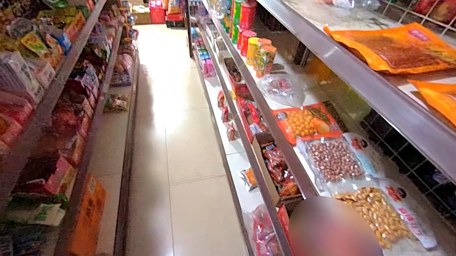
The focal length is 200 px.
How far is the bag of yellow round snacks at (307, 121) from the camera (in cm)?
72.5
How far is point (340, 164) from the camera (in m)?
0.615
